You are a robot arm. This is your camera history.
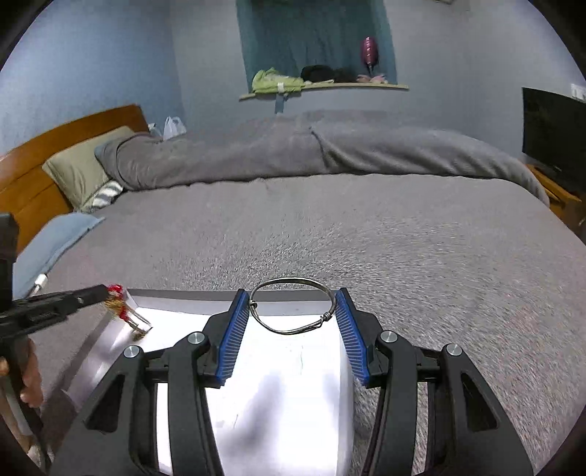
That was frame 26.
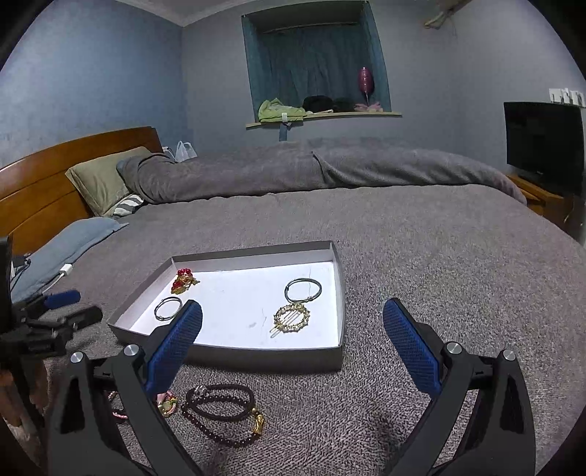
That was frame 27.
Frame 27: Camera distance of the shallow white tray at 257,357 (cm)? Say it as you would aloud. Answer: Seventeen centimetres.
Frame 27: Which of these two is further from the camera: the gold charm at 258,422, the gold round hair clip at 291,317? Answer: The gold round hair clip.
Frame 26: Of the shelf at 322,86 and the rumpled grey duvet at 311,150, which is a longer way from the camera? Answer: The shelf.
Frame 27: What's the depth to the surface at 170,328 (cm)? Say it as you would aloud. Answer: Eight centimetres.
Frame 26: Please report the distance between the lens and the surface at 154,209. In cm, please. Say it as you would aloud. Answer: Fifty-nine centimetres.
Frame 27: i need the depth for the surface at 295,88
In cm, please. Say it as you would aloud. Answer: Two hundred thirty-seven centimetres.
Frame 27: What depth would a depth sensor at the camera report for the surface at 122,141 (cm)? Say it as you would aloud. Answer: One hundred twenty centimetres.
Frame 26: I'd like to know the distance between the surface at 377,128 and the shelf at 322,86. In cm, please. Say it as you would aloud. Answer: One hundred fifty-six centimetres.
